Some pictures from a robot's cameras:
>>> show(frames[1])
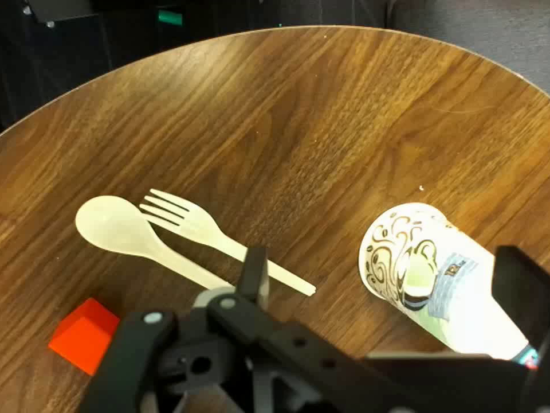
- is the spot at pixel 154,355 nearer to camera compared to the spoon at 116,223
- yep
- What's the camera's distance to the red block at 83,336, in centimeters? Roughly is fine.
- It's 28 cm away.
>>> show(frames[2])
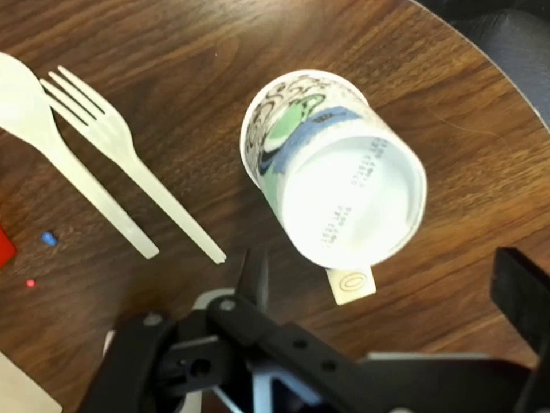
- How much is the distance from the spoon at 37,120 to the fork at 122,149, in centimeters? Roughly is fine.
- Close to 5 cm.
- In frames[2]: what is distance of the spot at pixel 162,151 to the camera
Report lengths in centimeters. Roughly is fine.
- The depth is 27 cm.
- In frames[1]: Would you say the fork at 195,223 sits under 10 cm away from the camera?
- nope
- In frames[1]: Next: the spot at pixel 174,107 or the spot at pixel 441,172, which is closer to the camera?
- The spot at pixel 174,107, it seems.
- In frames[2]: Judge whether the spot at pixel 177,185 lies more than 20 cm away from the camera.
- yep
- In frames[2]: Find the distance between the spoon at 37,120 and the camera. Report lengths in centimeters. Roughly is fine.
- The camera is 25 cm from the spoon at 37,120.
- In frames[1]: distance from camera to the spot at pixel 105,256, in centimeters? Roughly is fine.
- Close to 30 cm.
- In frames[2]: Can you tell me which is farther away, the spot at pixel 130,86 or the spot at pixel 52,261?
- The spot at pixel 52,261 sits farther back.
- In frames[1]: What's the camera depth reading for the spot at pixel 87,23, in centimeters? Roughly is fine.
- The camera is 97 cm from the spot at pixel 87,23.
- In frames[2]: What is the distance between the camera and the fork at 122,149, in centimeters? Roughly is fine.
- It's about 26 cm away.
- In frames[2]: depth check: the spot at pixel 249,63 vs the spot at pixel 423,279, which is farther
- The spot at pixel 423,279 is further.
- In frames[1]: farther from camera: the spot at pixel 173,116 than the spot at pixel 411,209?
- nope
